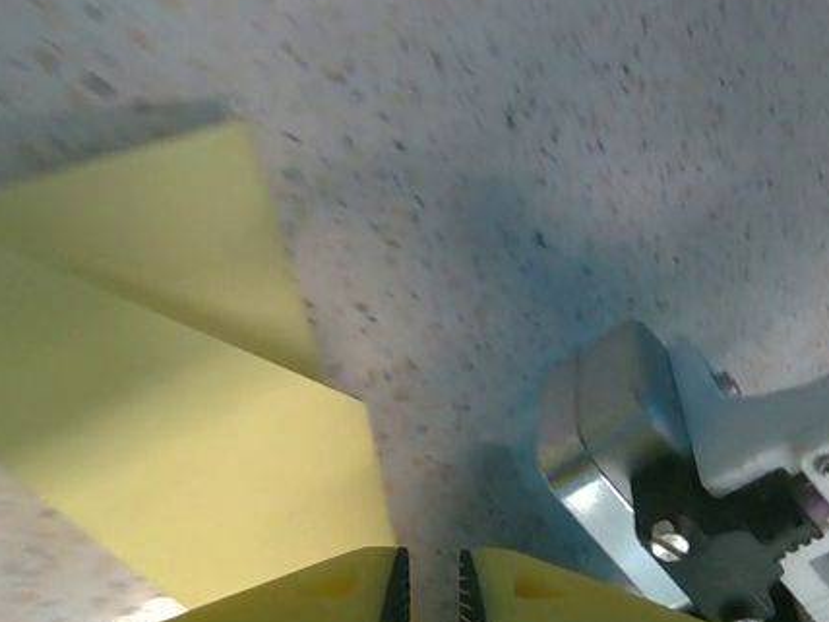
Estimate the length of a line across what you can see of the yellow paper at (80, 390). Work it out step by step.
Physical size ≈ 3.7 cm
Edge pixels: (35, 491), (123, 298)
Size in the image = sqrt((123 - 35)^2 + (491 - 298)^2) = 212 px
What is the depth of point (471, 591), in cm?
7.8
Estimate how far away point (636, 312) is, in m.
0.224
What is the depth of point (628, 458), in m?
0.118
